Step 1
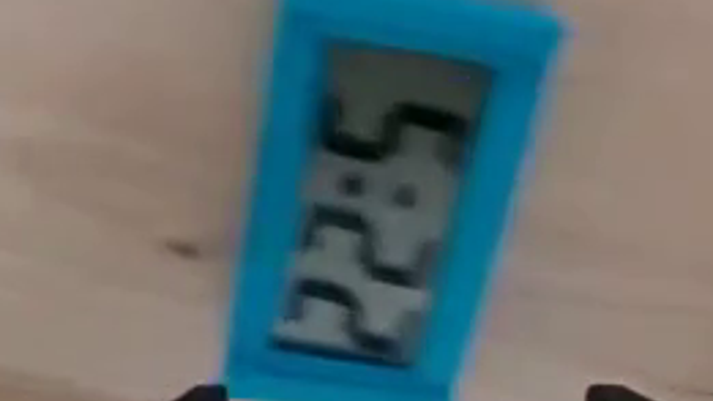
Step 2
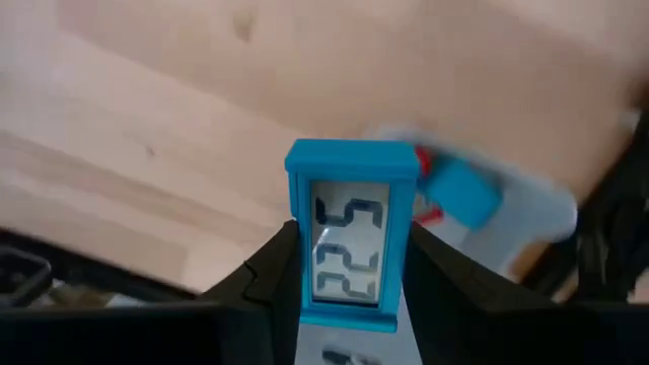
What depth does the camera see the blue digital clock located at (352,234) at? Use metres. 0.098
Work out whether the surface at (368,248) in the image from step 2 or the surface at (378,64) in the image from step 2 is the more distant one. surface at (378,64) in the image from step 2
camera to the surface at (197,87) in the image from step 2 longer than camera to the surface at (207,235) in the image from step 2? no
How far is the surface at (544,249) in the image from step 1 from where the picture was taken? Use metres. 0.142
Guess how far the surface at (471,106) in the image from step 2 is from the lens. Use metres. 0.254
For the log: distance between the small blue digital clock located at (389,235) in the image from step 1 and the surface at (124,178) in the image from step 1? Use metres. 0.042
